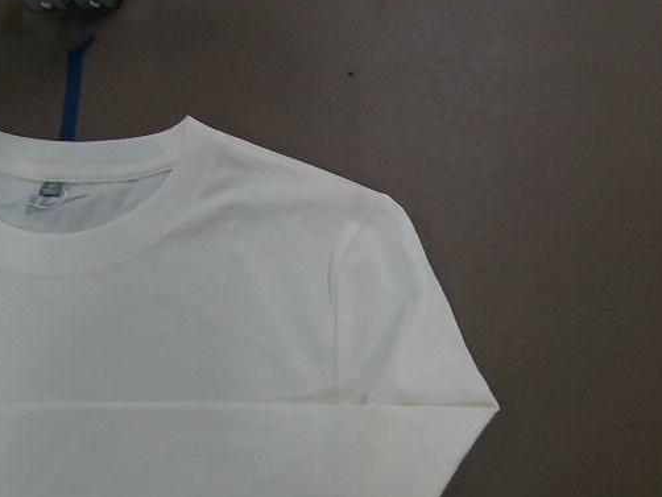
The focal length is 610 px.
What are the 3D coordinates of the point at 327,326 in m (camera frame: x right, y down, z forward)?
(-0.002, 0.047, 0.369)

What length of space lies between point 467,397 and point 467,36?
233mm

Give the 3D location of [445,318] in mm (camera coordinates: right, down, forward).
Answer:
(68, 42, 370)

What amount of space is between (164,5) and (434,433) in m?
0.328

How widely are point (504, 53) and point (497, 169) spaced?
81 millimetres

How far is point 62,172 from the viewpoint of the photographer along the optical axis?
38.6 centimetres

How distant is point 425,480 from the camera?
35.1 cm

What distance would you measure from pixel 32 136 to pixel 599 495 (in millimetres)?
409

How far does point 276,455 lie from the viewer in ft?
1.158

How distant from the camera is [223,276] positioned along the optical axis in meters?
0.374

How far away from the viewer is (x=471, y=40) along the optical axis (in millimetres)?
407

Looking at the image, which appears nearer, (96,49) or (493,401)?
(493,401)

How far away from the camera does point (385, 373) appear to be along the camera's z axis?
0.363 m

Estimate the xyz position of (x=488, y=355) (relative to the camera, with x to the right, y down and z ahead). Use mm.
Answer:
(93, 63, 366)

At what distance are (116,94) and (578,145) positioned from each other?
0.301 m

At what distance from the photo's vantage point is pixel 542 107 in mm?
398

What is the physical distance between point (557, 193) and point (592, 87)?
76mm

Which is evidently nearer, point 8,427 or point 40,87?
point 8,427

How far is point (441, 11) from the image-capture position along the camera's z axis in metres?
0.411

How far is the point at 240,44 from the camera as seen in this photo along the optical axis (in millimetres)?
406

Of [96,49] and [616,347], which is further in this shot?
[96,49]
